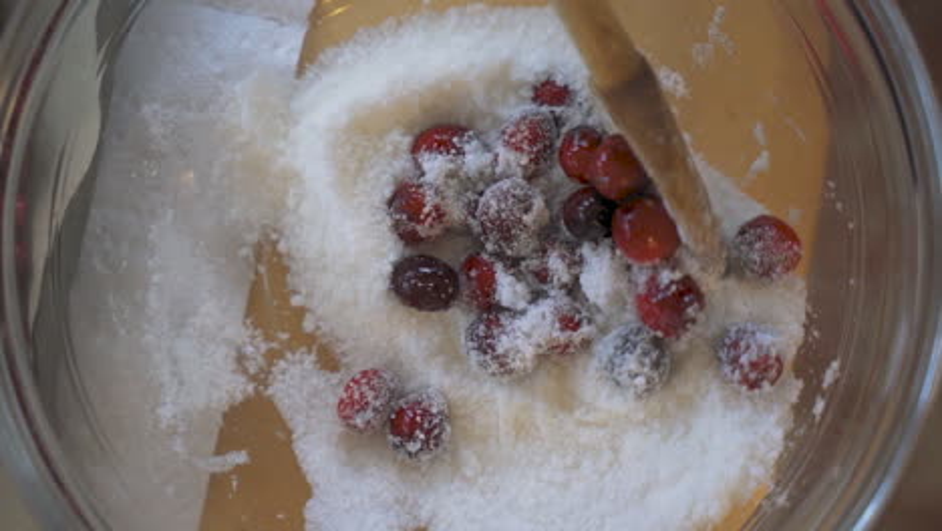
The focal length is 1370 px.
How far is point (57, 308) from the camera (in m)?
0.313
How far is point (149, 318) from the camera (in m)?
0.317
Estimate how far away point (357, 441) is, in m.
0.313
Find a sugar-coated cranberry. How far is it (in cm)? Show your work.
Pixel: (512, 218)
Opposite edges: (510, 256), (512, 180)
Size in pixels = sqrt((512 - 510)^2 + (256 - 180)^2) = 76 px
Actual size ≈ 1.7 cm
Depth = focal length * actual size / size in pixels = 1370 * 1.7 / 76 = 30.6 cm
